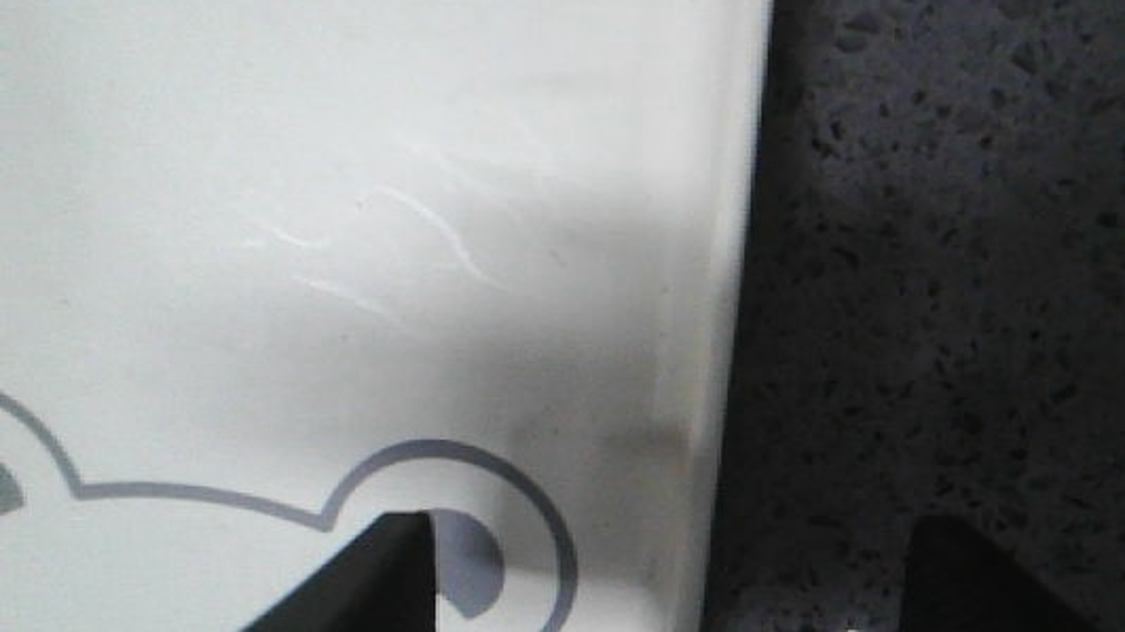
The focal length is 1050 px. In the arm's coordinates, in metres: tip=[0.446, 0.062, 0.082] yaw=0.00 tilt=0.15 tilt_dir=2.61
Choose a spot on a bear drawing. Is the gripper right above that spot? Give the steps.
Bear drawing: pixel (527, 554)
Where the gripper would land: (670, 584)
Error right in the picture ~ -0.020 m
Error up in the picture ~ -0.007 m (measured parallel to the ground, though from here the point appears above the landing spot)
Picture right, in the arm's axes = (cos(yaw), sin(yaw)) = (cos(0.00), sin(0.00)) = (1.000, 0.000)
Picture up, in the arm's axes = (-sin(yaw), cos(yaw)) = (0.000, 1.000)
Move = error right * picture right + error up * picture up = -0.020 * (1.000, 0.000) + (-0.007) * (0.000, 1.000) = (-0.020, -0.007) m
Target = tip + move = (0.446, 0.062) + (-0.020, -0.007) = (0.426, 0.055) m
Length of the move = sqrt((-0.020)**2 + (-0.007)**2) = 0.021 m
Lined up (within 0.02 m)? 0.021 >= 0.02, so no
